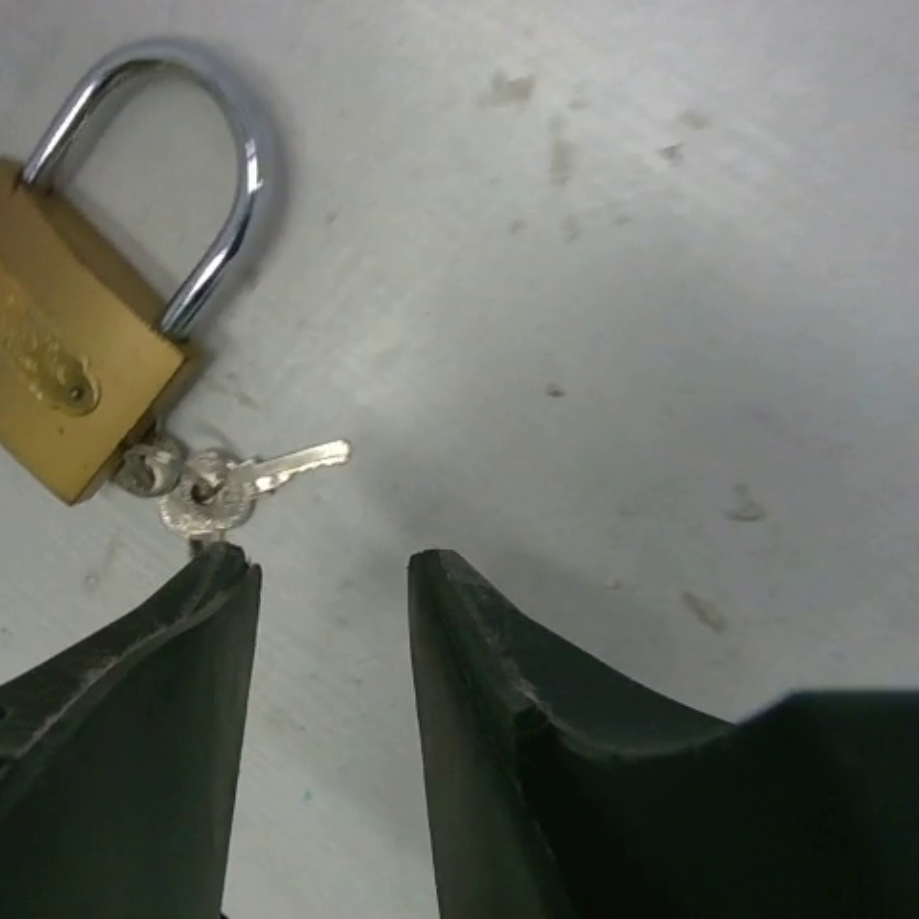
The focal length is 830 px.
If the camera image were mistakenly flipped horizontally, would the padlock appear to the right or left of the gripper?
right
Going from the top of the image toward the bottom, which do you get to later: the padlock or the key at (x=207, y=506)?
the key
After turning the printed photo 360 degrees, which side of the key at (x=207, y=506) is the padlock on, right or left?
left
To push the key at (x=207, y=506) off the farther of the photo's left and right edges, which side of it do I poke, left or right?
left
